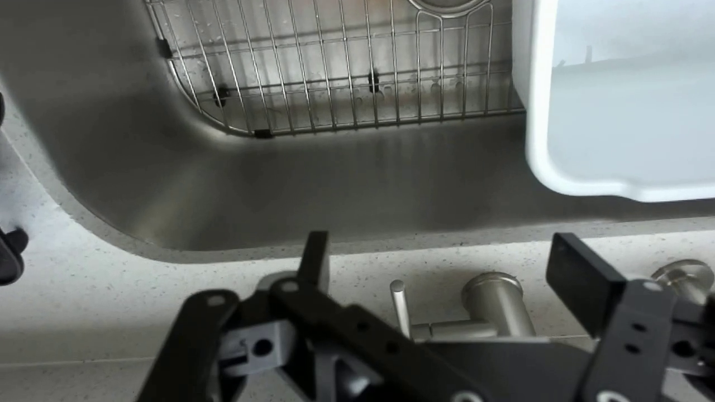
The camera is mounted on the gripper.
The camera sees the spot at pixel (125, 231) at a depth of 36.0 cm.
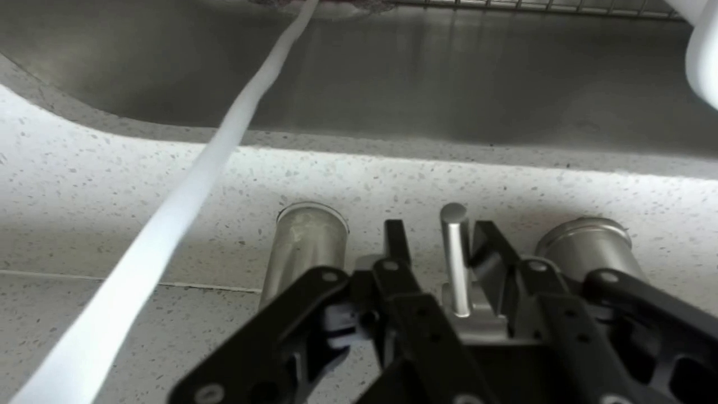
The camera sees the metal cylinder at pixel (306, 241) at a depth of 22.8 cm.
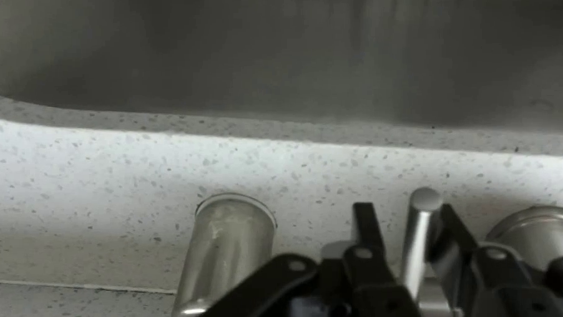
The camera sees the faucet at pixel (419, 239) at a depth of 14.9 cm.
